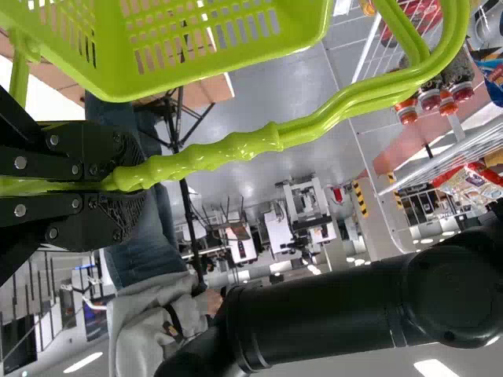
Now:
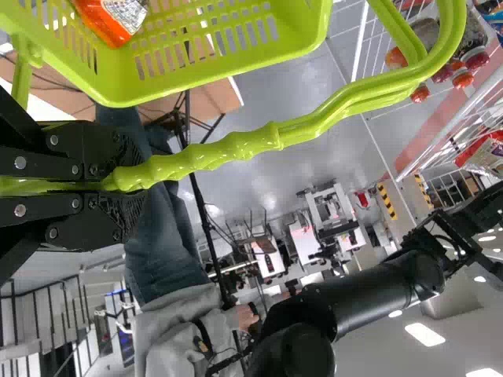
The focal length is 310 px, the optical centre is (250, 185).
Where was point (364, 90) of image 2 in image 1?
moved
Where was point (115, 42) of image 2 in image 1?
moved
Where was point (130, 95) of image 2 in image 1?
moved
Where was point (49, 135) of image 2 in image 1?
on the gripper
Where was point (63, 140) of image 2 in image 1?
on the gripper
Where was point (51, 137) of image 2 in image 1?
on the gripper
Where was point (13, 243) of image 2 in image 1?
on the gripper
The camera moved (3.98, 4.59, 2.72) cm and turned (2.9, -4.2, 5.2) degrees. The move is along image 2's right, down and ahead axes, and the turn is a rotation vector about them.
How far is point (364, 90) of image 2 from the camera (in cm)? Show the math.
Match in image 1: it moved, so can't triangulate
Depth ≈ 20.0 cm
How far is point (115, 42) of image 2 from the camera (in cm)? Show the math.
Match in image 1: it moved, so can't triangulate
Depth ≈ 38.2 cm
